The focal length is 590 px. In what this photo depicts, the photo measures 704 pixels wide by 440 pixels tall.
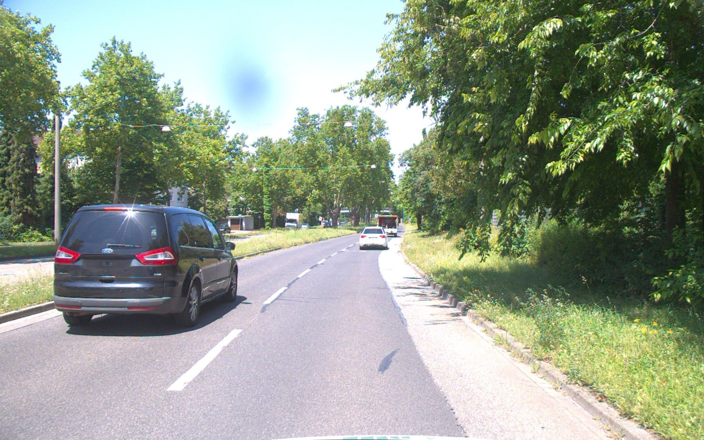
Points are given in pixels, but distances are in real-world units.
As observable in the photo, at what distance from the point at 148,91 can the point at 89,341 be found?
3890 centimetres

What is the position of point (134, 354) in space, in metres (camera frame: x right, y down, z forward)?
(-2.62, 1.55, 6.95)

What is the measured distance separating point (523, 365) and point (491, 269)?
8.83 m

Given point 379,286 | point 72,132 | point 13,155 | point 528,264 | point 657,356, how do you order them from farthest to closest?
point 13,155 > point 72,132 > point 528,264 > point 379,286 > point 657,356

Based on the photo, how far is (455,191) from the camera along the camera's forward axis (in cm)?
4155

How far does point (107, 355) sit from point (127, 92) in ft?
126

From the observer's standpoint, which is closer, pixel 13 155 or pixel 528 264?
pixel 528 264

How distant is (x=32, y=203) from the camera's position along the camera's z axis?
54.9 metres

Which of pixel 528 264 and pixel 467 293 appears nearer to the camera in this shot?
pixel 467 293

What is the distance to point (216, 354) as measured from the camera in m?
6.97

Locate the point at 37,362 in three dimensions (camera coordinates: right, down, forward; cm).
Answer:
(-353, 153, 652)

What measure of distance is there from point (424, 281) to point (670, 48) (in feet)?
34.8

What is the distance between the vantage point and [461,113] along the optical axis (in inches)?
429

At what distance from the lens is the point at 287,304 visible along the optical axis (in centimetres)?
1163

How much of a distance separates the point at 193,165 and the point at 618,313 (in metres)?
47.1

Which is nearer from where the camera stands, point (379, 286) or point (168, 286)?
point (168, 286)

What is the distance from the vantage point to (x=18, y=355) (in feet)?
22.4

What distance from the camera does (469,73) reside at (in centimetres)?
851

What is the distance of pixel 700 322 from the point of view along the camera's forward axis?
25.9ft

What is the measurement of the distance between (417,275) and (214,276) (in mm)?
10431

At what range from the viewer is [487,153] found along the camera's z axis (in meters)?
10.1

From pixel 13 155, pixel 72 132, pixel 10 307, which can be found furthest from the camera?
pixel 13 155

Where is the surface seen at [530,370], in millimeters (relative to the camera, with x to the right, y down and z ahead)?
(1851, 1580, 6360)
